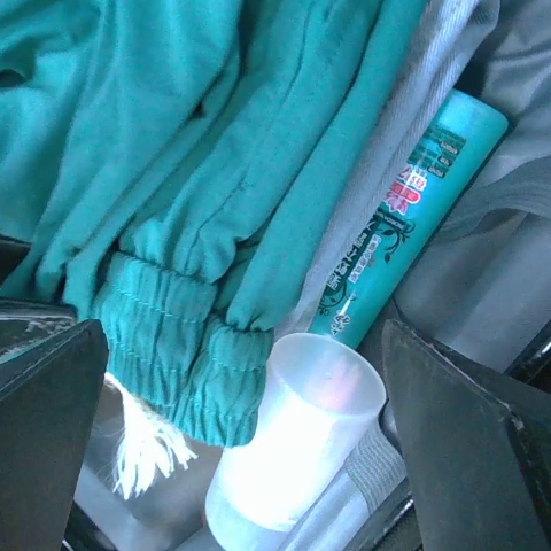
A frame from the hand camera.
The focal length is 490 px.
If you flipped this picture across its horizontal axis, on which side of the teal tube at (405,218) would the pale bottle at (290,436) be: right or left? Answer: Left
If something is placed just right of the teal tube at (405,218) in the picture, is it on the side of the teal tube at (405,218) that faces the pale bottle at (290,436)? Answer: No
